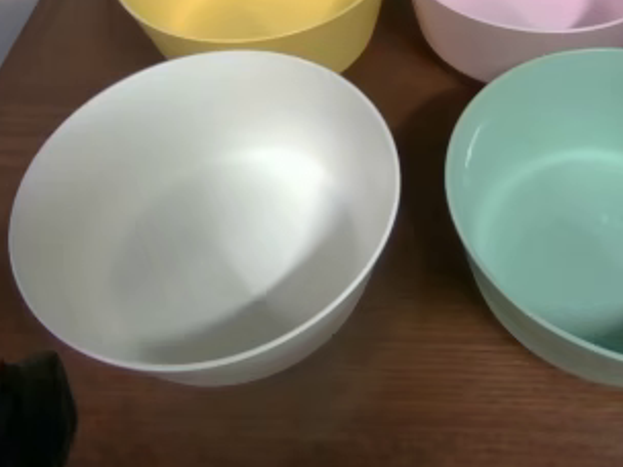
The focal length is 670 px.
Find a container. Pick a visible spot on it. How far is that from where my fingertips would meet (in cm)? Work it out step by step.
Where the fingertips would meet: pixel (390, 386), depth ≈ 9.5 cm
Container: pixel (203, 216), depth ≈ 25.2 cm
Ahead = object depth - fingertip depth = 25.2 - 9.5 = 15.7 cm
Right of the fingertips ≈ -7.1 cm
Down from the fingertips ≈ -0.7 cm
Straight-line distance = √(ahead² + right² + down²) = √(15.7² + (-7.1)² + (-0.7)²) = 17.2 cm
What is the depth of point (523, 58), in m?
0.26
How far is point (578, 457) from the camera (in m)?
0.20
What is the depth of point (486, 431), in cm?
20.3
